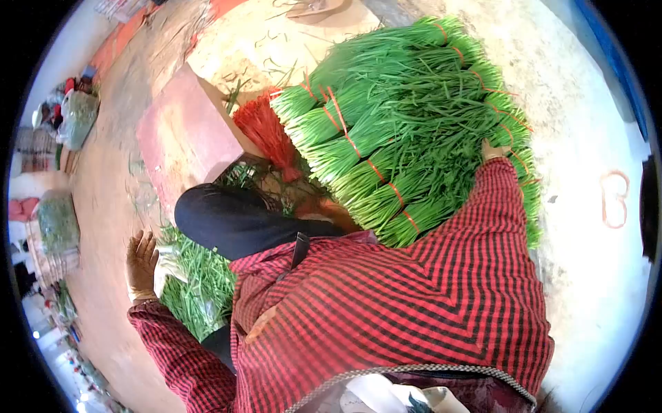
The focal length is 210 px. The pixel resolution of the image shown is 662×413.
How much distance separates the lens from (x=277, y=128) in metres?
0.709

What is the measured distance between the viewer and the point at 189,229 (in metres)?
0.348

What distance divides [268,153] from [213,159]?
26.3cm

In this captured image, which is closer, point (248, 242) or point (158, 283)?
point (248, 242)

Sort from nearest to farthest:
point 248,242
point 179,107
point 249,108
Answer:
point 248,242, point 179,107, point 249,108

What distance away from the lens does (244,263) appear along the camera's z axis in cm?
38.3

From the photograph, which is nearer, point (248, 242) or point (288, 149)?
point (248, 242)

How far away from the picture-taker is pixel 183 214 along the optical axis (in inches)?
13.33

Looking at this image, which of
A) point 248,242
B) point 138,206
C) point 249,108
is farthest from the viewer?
point 138,206

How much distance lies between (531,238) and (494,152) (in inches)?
16.49

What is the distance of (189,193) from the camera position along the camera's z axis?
364 mm

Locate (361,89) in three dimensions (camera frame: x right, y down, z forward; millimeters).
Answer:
(75, -319, 496)

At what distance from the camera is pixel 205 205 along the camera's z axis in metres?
0.354

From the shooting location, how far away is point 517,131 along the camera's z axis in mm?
425

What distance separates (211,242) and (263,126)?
1.627ft

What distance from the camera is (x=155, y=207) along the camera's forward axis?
818mm

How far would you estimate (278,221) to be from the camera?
1.384 ft

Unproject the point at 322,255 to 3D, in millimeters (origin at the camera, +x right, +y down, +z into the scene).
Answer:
(-18, 74, 331)

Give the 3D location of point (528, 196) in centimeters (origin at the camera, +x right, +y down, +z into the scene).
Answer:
(69.6, -4.6, 51.2)

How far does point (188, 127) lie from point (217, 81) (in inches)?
19.45

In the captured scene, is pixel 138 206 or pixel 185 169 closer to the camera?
pixel 185 169

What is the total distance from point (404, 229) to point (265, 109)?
2.046ft

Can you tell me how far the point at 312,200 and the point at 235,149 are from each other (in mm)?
384
